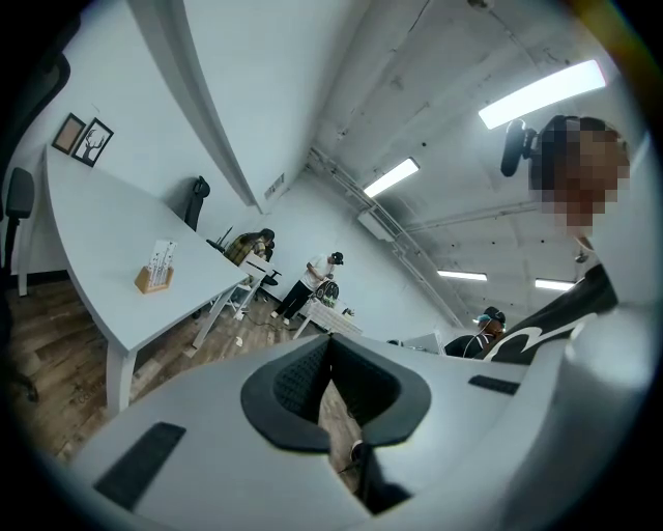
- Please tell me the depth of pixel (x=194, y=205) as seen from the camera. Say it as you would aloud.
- One hundred three centimetres.
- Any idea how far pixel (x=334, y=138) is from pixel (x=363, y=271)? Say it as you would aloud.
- Two hundred eighty-four centimetres.
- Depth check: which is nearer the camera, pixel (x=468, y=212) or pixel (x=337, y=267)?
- Pixel (x=468, y=212).
